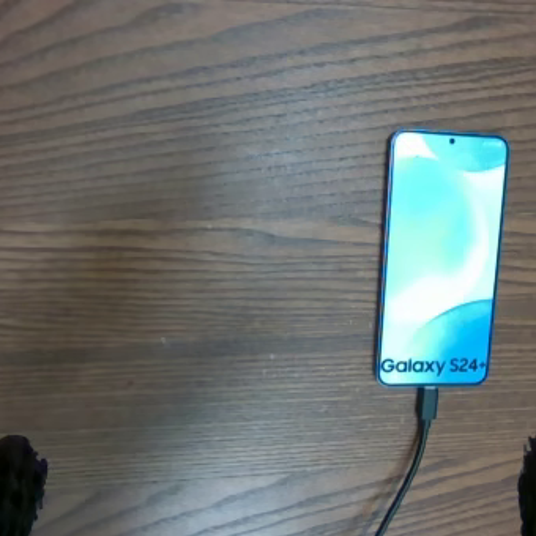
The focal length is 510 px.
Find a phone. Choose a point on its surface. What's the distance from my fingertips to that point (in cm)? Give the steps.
Where the fingertips would meet: pixel (283, 465), depth: about 9.5 cm
Phone: pixel (446, 164), depth: about 30.8 cm
Ahead = object depth - fingertip depth = 30.8 - 9.5 = 21.3 cm
Right of the fingertips: about 9.6 cm
Down from the fingertips: about -10.6 cm
Distance = sqrt(ahead^2 + right^2 + down^2) = sqrt(21.3^2 + 9.6^2 + (-10.6)^2) = 25.7 cm
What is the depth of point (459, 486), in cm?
35.1
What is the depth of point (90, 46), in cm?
27.6
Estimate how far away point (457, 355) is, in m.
0.327
